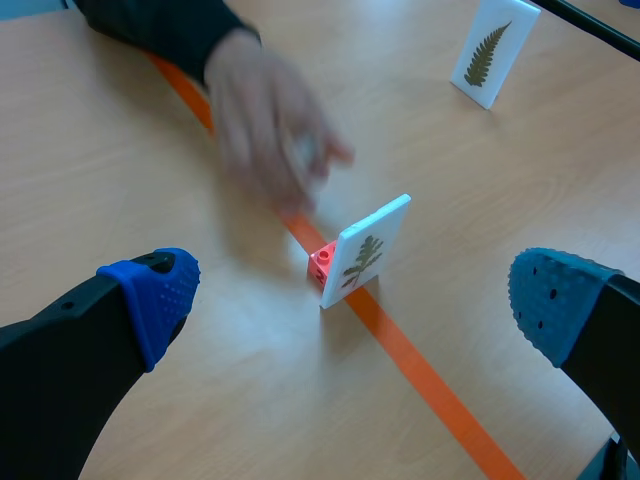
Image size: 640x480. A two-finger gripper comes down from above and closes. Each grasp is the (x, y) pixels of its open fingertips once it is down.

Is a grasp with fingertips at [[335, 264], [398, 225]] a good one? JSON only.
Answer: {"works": false, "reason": "too_narrow"}

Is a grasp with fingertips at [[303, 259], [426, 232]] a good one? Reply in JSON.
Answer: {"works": true}

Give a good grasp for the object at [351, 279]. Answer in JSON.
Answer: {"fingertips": [[311, 273], [418, 218]]}

